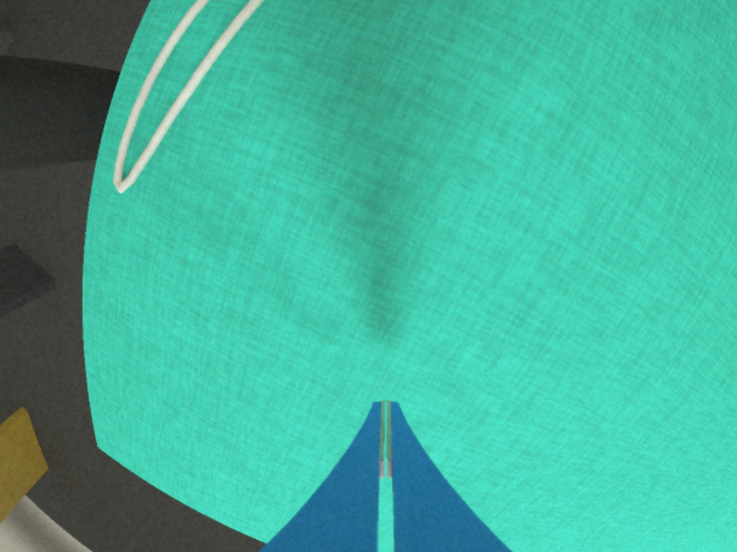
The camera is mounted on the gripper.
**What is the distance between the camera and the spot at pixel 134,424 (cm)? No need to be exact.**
about 18 cm

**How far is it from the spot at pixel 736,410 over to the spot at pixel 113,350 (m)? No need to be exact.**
about 0.37 m

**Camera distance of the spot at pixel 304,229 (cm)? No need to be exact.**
about 12 cm

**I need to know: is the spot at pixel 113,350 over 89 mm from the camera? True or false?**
true

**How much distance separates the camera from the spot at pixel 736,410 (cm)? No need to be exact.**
about 12 cm

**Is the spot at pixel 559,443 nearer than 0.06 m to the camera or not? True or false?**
false

